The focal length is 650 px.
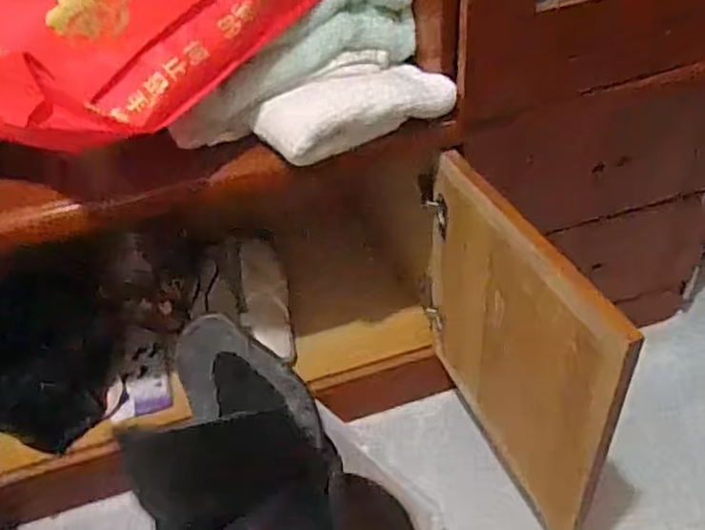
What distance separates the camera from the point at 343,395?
103.9cm

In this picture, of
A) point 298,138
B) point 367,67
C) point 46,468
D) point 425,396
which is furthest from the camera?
point 425,396

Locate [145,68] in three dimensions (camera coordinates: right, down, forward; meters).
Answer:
(-0.188, -0.178, 0.587)

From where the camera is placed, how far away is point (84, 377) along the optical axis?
933 mm

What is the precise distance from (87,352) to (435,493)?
549 millimetres

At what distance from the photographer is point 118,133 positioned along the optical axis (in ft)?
1.910

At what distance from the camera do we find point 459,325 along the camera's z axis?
34.28 inches

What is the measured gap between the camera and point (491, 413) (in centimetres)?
85.5

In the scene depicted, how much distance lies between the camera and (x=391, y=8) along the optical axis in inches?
27.84

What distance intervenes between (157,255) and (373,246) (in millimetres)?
372

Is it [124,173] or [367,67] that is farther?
[124,173]

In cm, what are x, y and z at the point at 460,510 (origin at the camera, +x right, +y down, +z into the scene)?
(15.9, 36.1, 95.4)

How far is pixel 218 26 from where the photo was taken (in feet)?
1.967

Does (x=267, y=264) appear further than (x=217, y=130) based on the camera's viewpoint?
Yes

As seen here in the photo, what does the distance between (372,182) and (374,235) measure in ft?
0.310

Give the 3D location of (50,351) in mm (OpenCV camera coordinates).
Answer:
(-415, 118, 889)

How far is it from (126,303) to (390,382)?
42.7cm

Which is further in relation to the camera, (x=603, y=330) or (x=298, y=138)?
(x=298, y=138)

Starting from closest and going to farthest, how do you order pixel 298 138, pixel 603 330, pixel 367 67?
pixel 603 330 < pixel 298 138 < pixel 367 67

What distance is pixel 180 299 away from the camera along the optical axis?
1051 millimetres

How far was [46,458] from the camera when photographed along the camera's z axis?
0.915 metres

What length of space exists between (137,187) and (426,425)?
22.53 inches

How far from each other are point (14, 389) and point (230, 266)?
1.133ft
